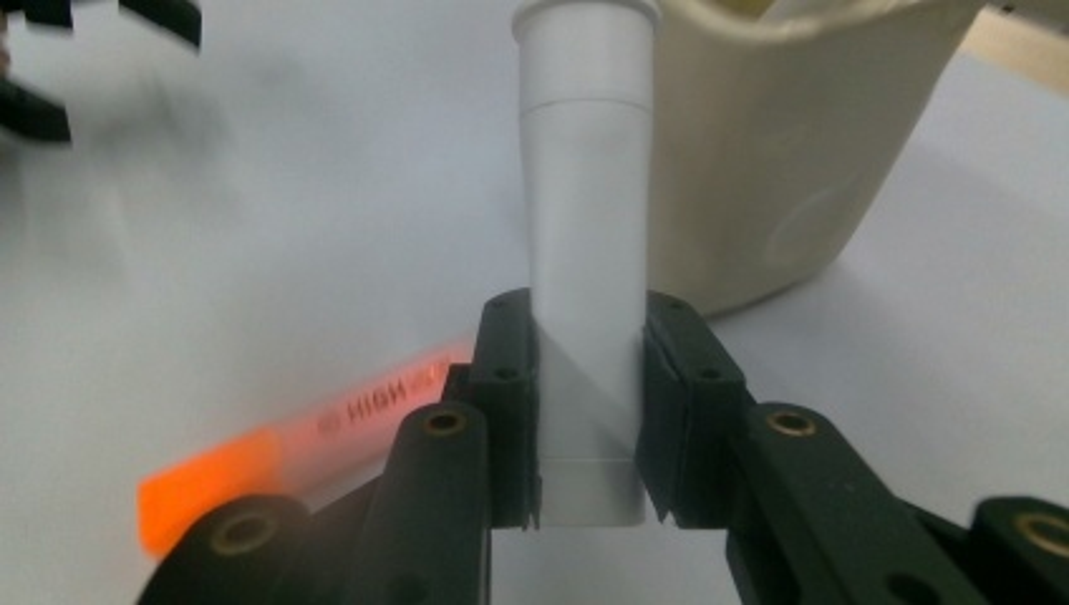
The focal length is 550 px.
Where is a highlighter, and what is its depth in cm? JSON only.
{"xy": [303, 442], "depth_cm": 16.5}
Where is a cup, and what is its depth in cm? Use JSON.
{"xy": [792, 139], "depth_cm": 13.5}
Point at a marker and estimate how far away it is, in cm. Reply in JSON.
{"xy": [586, 228], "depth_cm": 9.1}
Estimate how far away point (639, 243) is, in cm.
9.4
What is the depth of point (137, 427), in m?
0.187
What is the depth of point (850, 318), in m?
0.196
